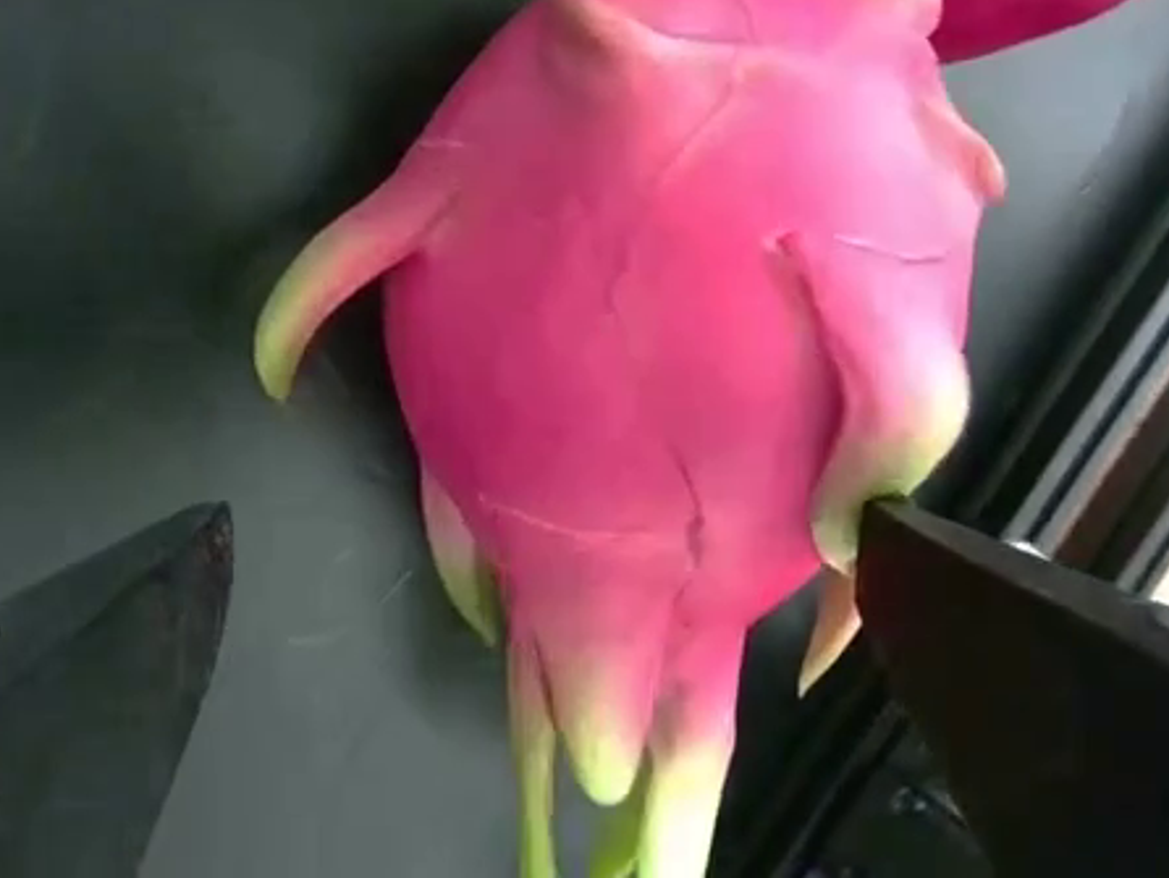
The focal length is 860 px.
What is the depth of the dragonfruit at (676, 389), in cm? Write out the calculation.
Actual span ≈ 7.3 cm
Edge pixels: (371, 193), (859, 506)
Span in pixels = √((859 − 371)² + (506 − 193)²) = 580 px
Depth = focal length × actual span / span in pixels = 860 × 7.3 / 580 = 10.8 cm
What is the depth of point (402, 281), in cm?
11.7
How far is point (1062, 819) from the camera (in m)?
0.074
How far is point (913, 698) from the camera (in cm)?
9.4
